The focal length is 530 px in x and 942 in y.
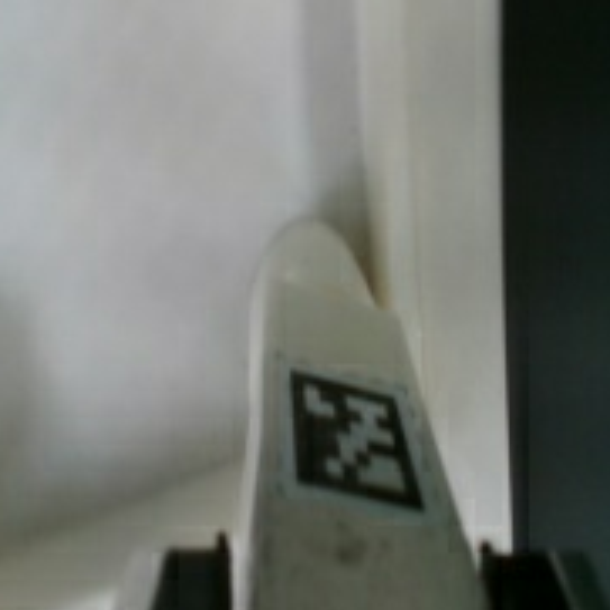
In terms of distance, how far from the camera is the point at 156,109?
0.138m

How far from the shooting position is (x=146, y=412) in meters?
0.151

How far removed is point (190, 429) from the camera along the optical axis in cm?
15.3

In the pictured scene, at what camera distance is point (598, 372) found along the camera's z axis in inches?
6.51

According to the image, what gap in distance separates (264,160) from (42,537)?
8.7 cm

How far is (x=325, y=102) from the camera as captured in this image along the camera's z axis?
0.463ft

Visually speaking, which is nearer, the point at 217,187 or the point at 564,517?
the point at 217,187

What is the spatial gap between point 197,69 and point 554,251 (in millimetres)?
107

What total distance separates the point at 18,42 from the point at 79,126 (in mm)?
17

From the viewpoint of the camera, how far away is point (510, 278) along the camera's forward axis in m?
0.157

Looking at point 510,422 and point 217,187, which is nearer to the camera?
point 217,187

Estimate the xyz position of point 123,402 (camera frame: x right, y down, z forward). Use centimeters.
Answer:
(-5.1, 1.5, 15.0)

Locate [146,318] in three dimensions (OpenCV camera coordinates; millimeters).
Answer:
(-43, 2, 147)

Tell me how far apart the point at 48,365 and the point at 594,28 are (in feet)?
0.523

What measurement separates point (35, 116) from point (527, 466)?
15.2cm

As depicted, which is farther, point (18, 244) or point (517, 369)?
point (517, 369)

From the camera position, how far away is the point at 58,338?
0.146m

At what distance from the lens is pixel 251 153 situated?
142mm

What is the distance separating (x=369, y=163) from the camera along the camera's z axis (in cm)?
14.4

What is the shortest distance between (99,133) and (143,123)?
0.036 feet

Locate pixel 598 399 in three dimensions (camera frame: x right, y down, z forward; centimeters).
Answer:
(9.3, 1.7, 16.7)
